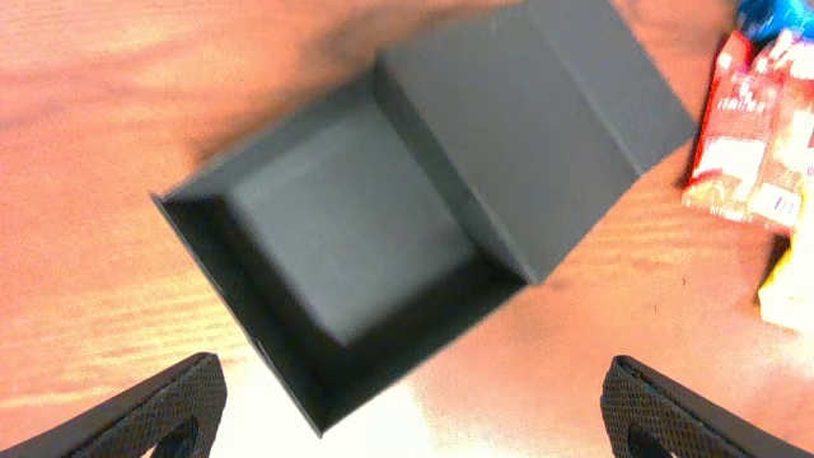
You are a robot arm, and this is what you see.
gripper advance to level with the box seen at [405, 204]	11 in
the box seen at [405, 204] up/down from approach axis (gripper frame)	down: 3 in
